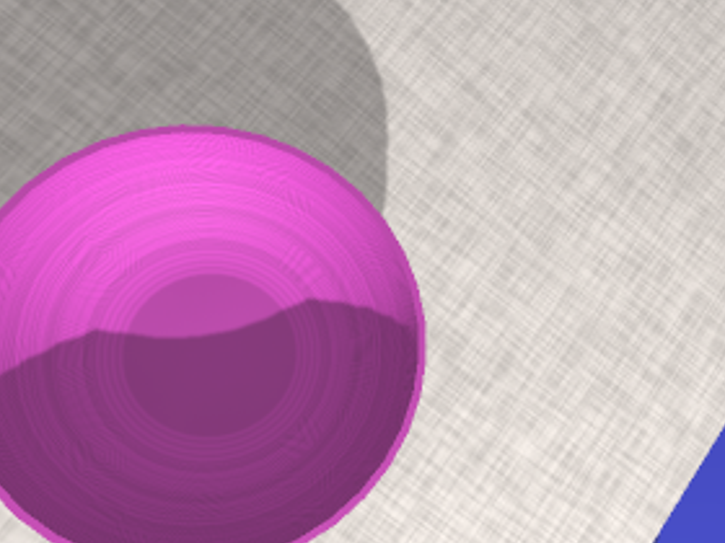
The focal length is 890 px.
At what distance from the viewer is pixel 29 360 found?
35.3 cm

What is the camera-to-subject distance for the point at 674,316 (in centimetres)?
39.0

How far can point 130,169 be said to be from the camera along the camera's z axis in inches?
13.98

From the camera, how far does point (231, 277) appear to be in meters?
0.38

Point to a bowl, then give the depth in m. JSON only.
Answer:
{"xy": [185, 350], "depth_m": 0.370}

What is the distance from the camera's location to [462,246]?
390mm
